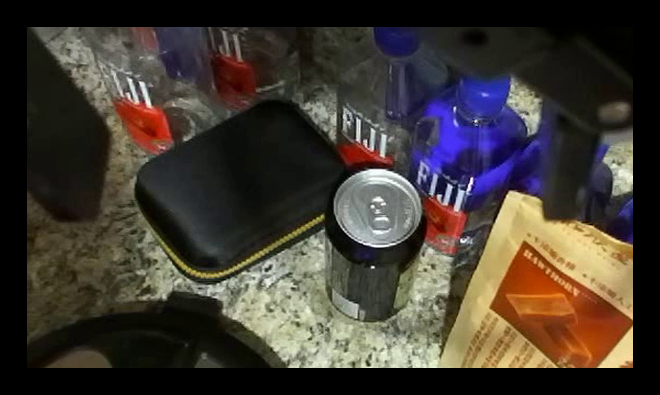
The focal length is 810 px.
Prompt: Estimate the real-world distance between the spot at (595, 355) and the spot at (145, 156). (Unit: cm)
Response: roughly 39.1 centimetres

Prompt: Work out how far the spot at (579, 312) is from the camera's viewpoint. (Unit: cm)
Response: Somewhere near 42.6 centimetres.

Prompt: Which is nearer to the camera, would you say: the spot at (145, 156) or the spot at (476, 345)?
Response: the spot at (476, 345)

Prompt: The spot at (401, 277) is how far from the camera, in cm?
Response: The camera is 53.4 centimetres from the spot at (401, 277).

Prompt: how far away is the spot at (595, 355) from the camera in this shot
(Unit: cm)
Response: It's 43.6 centimetres away.

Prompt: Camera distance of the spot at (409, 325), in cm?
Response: It's about 59.2 centimetres away.

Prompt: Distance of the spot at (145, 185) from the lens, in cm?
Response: 60.8 centimetres from the camera.

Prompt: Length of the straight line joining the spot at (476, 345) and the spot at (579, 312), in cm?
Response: Close to 10.3 centimetres.

